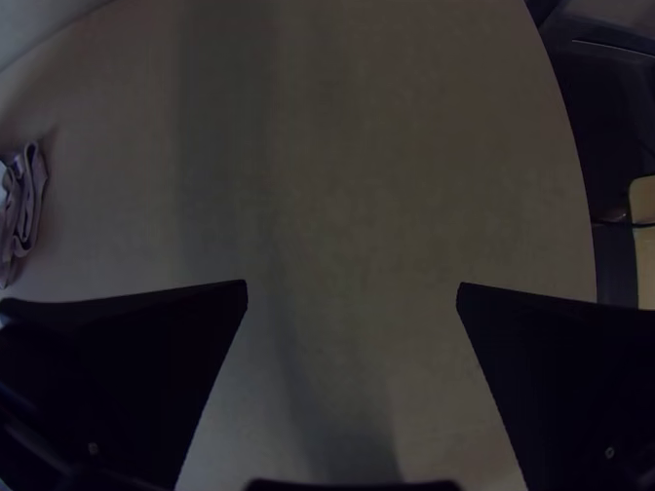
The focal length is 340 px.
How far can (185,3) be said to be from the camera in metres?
0.302

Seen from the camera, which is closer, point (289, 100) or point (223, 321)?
point (223, 321)

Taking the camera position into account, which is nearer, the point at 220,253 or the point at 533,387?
the point at 533,387

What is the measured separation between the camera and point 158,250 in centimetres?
30.0

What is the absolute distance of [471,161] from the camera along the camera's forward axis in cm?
27.8

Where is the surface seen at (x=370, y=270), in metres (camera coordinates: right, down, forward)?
(0.037, 0.022, 0.286)

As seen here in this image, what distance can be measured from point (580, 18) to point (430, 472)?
791mm

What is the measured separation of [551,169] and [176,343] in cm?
33.7

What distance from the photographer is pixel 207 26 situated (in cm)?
29.8

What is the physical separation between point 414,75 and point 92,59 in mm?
412

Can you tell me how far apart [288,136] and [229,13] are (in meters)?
0.176

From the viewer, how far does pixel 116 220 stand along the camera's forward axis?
304 mm

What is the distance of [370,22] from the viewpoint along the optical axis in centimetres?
28.4

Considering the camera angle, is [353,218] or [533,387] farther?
[353,218]

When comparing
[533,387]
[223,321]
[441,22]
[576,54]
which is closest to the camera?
[533,387]

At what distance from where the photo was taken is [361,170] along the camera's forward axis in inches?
11.25

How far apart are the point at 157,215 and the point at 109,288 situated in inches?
4.05

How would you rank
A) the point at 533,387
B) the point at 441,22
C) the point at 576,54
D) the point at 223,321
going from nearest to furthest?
the point at 533,387, the point at 223,321, the point at 441,22, the point at 576,54

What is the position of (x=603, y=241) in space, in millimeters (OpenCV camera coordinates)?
(519, 10, 476)

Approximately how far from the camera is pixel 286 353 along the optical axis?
292mm

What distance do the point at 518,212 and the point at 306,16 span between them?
11.51 inches

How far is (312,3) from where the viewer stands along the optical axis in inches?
11.38

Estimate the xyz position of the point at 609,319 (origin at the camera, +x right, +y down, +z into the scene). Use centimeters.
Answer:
(5.4, 1.7, 4.7)
